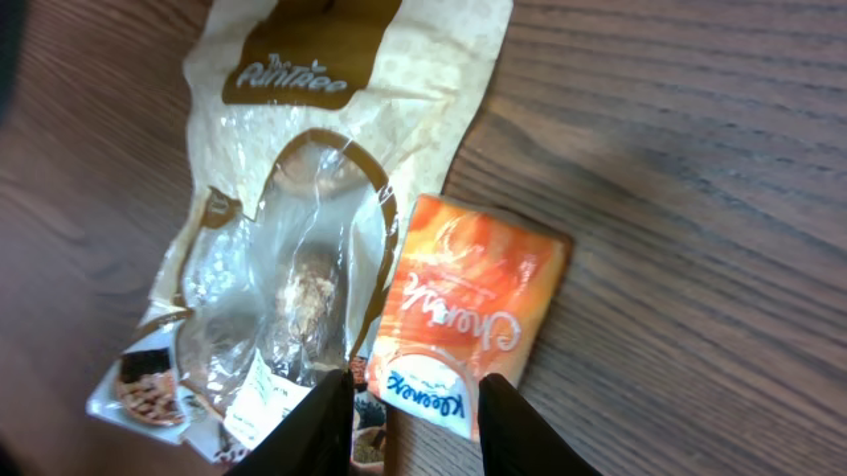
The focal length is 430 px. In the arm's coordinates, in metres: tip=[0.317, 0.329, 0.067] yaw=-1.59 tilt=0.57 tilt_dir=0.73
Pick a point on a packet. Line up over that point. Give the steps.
Packet: at (481, 266)
Going straight down, the gripper lands at: (480, 340)
Gap right in the picture ≈ 0.000 m
Gap up in the picture ≈ 0.024 m
Picture right, in the arm's axes = (cos(yaw), sin(yaw)) = (cos(-1.59), sin(-1.59)) = (-0.019, -1.000)
Picture up, in the arm's axes = (-sin(yaw), cos(yaw)) = (1.000, -0.019)
Move = gap right × picture right + gap up × picture up = 0.000 × (-0.019, -1.000) + 0.024 × (1.000, -0.019) = (0.024, 0.000) m
Target = tip + move = (0.317, 0.329) + (0.024, 0.000) = (0.341, 0.329) m
Distance to move = √(0.024² + 0.000²) = 0.024 m
Lined up to begin with (within 0.02 m)? 0.024 ≥ 0.02, so no
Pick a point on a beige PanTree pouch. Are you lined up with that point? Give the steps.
Beige PanTree pouch: at (339, 83)
Going straight down, the gripper lands at: (480, 340)
Gap right in the picture ≈ -0.057 m
Gap up in the picture ≈ 0.091 m
Picture right, in the arm's axes = (cos(yaw), sin(yaw)) = (cos(-1.59), sin(-1.59)) = (-0.019, -1.000)
Picture up, in the arm's axes = (-sin(yaw), cos(yaw)) = (1.000, -0.019)
Move = gap right × picture right + gap up × picture up = -0.057 × (-0.019, -1.000) + 0.091 × (1.000, -0.019) = (0.092, 0.055) m
Target = tip + move = (0.317, 0.329) + (0.092, 0.055) = (0.409, 0.384) m
Distance to move = √(0.092² + 0.055²) = 0.107 m
Lined up (within 0.02 m)? 0.107 ≥ 0.02, so no
